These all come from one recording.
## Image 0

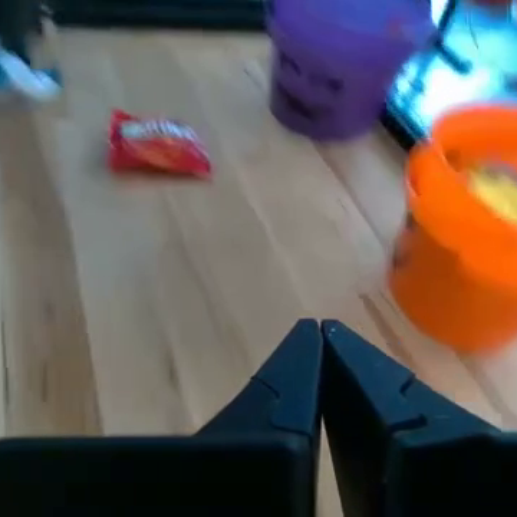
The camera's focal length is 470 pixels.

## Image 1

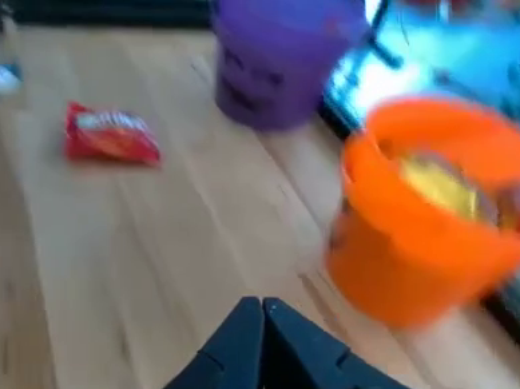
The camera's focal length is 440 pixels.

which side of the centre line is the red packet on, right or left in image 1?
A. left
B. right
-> A
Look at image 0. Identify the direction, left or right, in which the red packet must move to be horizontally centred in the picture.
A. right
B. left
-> A
